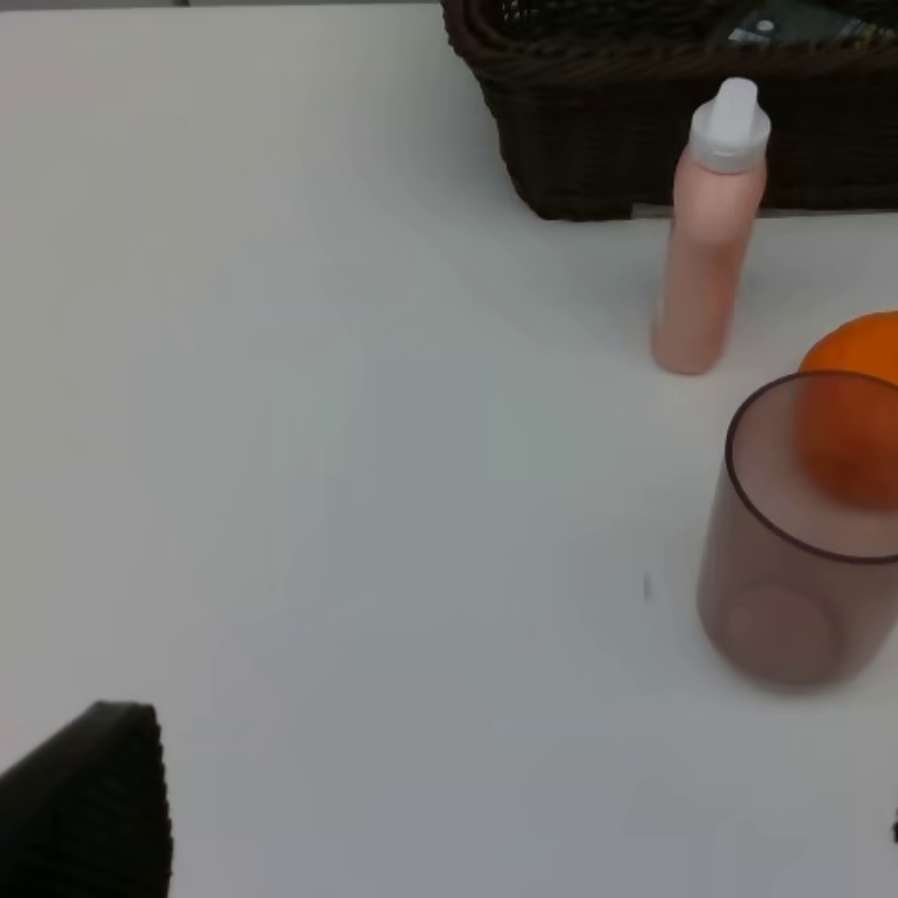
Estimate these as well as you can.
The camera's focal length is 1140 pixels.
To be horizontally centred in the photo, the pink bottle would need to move left.
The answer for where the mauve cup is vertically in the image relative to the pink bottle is down.
